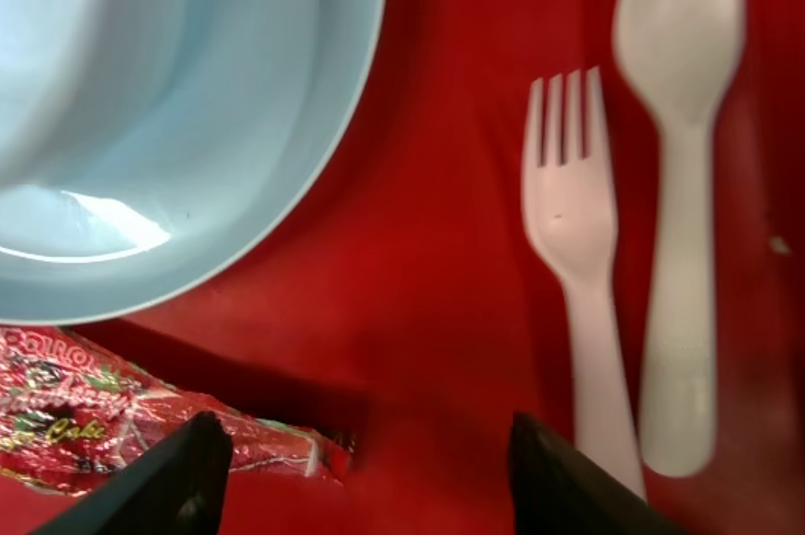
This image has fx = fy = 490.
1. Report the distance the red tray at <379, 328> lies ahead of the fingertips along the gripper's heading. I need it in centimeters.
5.4 cm
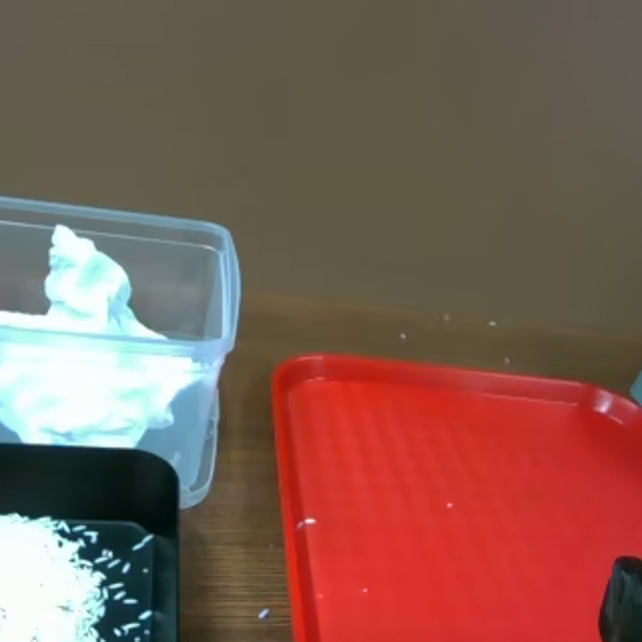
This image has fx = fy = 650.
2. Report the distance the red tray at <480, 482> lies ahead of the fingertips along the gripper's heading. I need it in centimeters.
27.0 cm
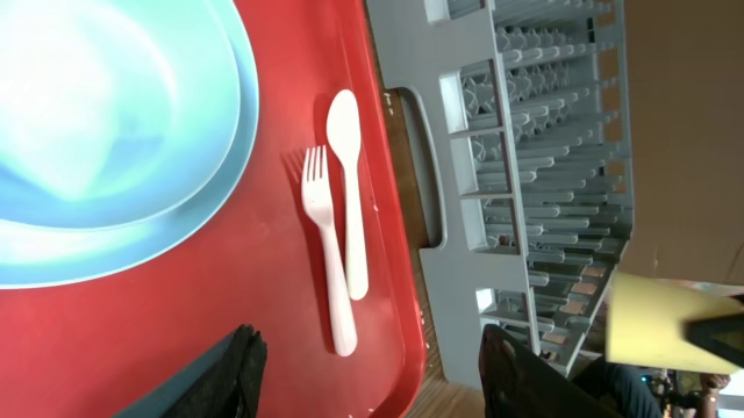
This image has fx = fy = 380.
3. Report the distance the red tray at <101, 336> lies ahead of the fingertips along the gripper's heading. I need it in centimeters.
6.3 cm
